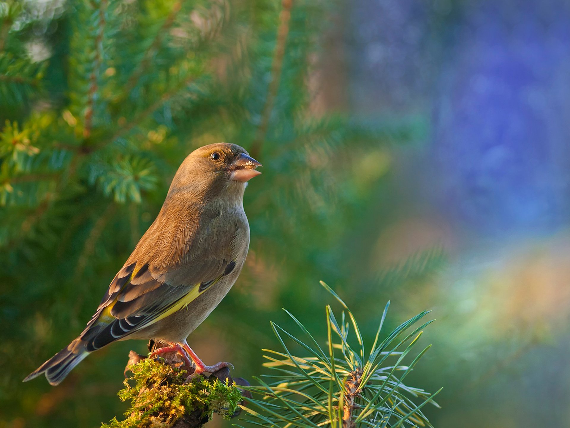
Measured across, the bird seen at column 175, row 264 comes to 2 inches.
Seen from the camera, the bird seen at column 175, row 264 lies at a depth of 13 inches.
